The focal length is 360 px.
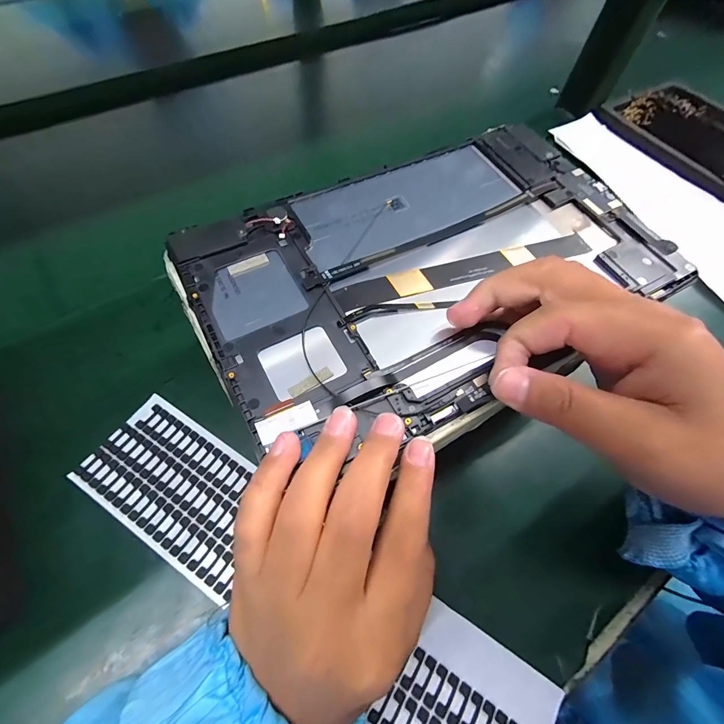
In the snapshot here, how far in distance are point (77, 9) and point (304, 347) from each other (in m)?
1.23

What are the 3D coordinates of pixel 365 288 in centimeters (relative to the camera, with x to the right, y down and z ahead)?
(0.2, -3.6, 17.8)

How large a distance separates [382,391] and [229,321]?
0.253 feet

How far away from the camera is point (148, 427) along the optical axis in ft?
0.81

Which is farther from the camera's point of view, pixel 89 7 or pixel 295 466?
pixel 89 7

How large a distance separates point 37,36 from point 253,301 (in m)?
1.32

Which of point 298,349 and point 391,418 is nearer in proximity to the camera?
point 391,418

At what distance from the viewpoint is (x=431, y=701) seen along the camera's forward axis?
0.621ft

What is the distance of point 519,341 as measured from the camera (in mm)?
139

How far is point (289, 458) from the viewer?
127 mm

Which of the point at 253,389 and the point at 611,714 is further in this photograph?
the point at 611,714

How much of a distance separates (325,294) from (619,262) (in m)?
0.16

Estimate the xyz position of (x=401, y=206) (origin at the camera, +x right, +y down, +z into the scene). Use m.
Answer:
(0.023, -0.089, 0.206)

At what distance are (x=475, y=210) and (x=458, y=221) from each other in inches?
0.53

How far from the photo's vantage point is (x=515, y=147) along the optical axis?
0.23 meters

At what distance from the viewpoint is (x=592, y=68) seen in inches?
15.94

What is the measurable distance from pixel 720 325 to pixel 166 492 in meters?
0.47

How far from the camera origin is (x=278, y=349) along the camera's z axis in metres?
0.16

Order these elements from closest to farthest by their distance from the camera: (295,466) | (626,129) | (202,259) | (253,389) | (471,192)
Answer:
1. (295,466)
2. (253,389)
3. (202,259)
4. (471,192)
5. (626,129)

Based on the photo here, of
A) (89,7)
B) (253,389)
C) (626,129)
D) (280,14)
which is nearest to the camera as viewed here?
(253,389)

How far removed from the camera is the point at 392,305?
17.2cm

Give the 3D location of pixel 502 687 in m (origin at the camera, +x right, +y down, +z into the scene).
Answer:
(0.076, 0.175, 0.194)

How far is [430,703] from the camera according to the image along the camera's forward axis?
189 mm
